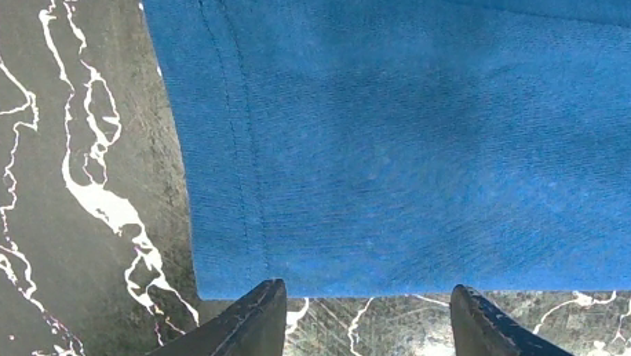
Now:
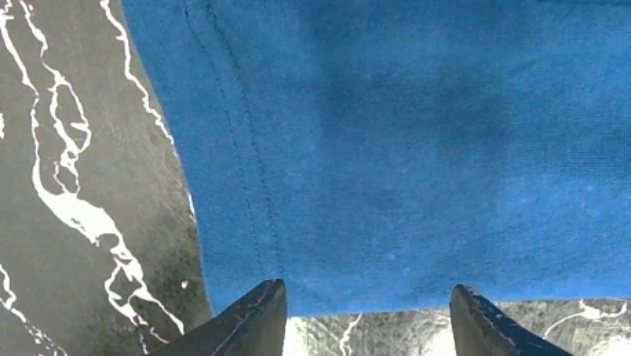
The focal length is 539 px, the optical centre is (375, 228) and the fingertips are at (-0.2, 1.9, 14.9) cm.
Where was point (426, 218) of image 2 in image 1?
[404, 208]
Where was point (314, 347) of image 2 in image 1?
[324, 334]
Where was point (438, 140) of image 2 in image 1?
[420, 134]
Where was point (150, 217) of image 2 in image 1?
[173, 207]
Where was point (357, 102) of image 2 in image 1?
[348, 96]
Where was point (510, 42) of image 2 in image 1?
[488, 48]
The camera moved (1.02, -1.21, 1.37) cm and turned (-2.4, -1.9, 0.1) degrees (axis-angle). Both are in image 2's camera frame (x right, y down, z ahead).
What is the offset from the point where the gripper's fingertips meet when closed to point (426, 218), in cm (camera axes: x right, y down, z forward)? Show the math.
In image 1: (404, 208)
Lens distortion: small
Without the rotation = (404, 208) rotated by (2.4, 1.9, -0.1) degrees = (422, 185)
Parallax in y = 185 - 218 = -33 px
Pixels from centre = 185 - 228 = -43 px
Depth = (focal length · move down - pixels from centre · move ahead) / parallax = (539 · (-1.21) - (-43) · 1.37) / (-33) = (-652.19 - (-58.91)) / (-33) = -593.28 / (-33) = 18.0 cm
Right of the camera = (x - centre x) · depth / focal length = (426 - 375) · 18.0 / 539 = 1.7 cm
Down from the camera = (y - centre y) · depth / focal length = (218 - 228) · 18.0 / 539 = -0.3 cm
From the fingertips = (right, down, depth) - fingertips = (1.7, -0.3, 18.0) - (-0.2, 1.9, 14.9) = (1.9, -2.2, 3.1) cm
Is that point where the fingertips would close? no
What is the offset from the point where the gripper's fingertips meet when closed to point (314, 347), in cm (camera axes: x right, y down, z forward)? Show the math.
In image 1: (324, 334)
Lens distortion: small
Without the rotation = (324, 334) rotated by (2.4, 1.9, -0.1) degrees = (342, 311)
Parallax in y = 311 - 347 = -36 px
Pixels from centre = 311 - 228 = 83 px
Depth = (focal length · move down - pixels from centre · move ahead) / parallax = (539 · (-1.21) - 83 · 1.37) / (-36) = (-652.19 - 113.71) / (-36) = -765.9 / (-36) = 21.3 cm
Right of the camera = (x - centre x) · depth / focal length = (314 - 375) · 21.3 / 539 = -2.4 cm
Down from the camera = (y - centre y) · depth / focal length = (347 - 228) · 21.3 / 539 = 4.7 cm
From the fingertips = (right, down, depth) - fingertips = (-2.4, 4.7, 21.3) - (-0.2, 1.9, 14.9) = (-2.2, 2.8, 6.4) cm
Is that point where the fingertips would close? no
